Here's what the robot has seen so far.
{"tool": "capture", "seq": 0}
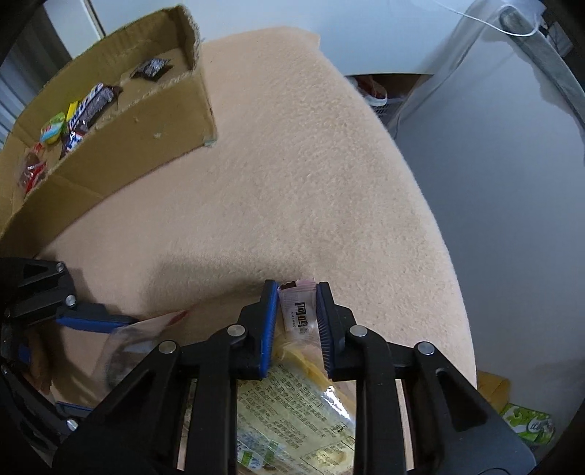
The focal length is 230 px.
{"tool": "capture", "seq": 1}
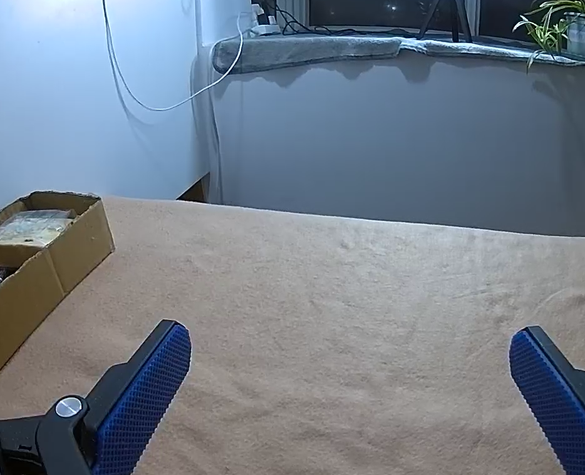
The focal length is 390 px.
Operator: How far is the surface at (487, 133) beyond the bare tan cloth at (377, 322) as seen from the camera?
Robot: Just about 16.3 inches.
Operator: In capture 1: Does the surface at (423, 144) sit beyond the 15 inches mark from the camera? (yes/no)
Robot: yes
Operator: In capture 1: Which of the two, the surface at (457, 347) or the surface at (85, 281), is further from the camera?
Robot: The surface at (85, 281) is more distant.
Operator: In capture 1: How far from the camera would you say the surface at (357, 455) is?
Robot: That's 8.0 inches.
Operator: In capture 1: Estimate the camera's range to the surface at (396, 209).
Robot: About 34.0 inches from the camera.
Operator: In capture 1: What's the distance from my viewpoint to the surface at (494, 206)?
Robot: Its depth is about 31.0 inches.
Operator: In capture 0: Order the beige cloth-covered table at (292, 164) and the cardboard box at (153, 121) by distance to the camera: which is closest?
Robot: The cardboard box is closest.
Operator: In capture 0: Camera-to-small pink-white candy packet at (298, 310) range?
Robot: Looks like 4.6 inches.
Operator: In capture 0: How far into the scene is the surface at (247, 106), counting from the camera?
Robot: 6.2 inches.
